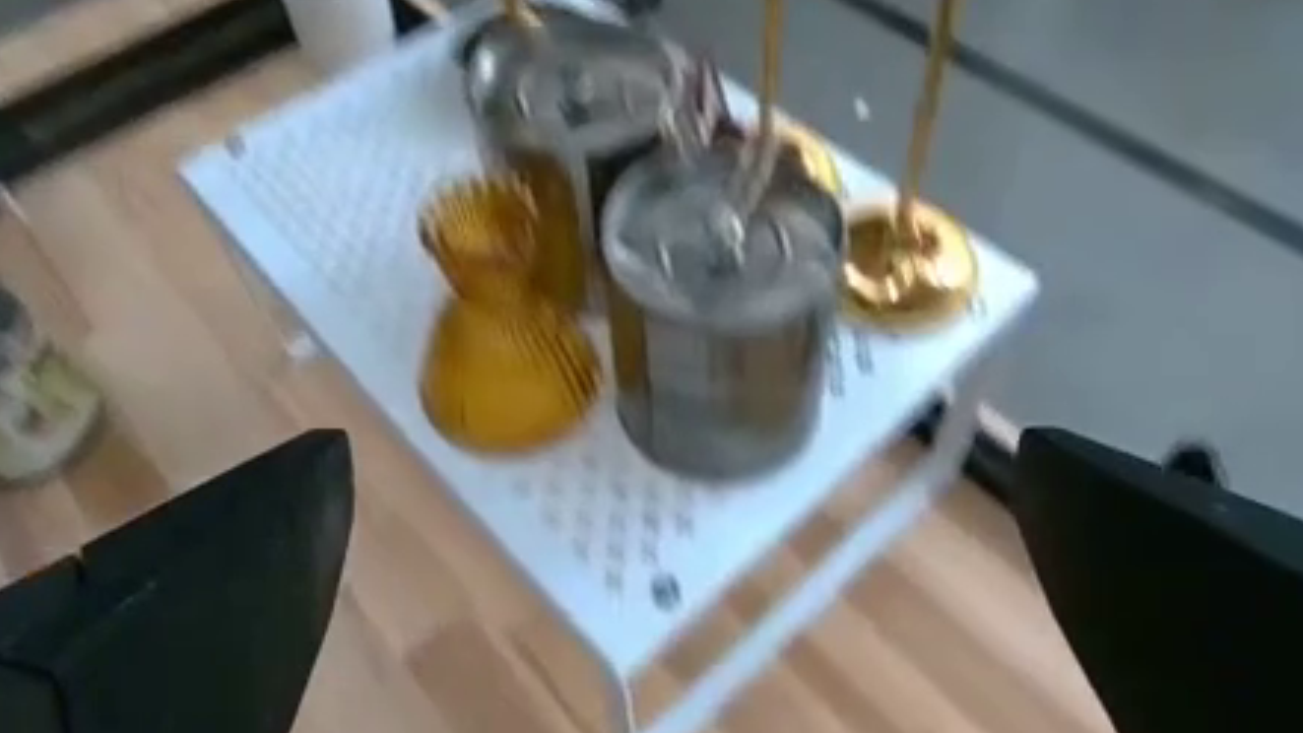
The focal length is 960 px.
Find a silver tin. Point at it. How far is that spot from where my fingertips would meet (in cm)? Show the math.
Where the fingertips would meet: pixel (701, 465), depth ≈ 10.9 cm
Silver tin: pixel (722, 308), depth ≈ 27.8 cm
Forward = object depth - fingertip depth = 27.8 - 10.9 = 16.9 cm
Right of the fingertips ≈ 2.3 cm
Down from the fingertips ≈ -1.6 cm
Distance = sqrt(forward^2 + right^2 + down^2) = sqrt(16.9^2 + 2.3^2 + (-1.6)^2) = 17.1 cm
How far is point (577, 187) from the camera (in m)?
0.333
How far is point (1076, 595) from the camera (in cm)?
9.6
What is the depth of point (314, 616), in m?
0.095
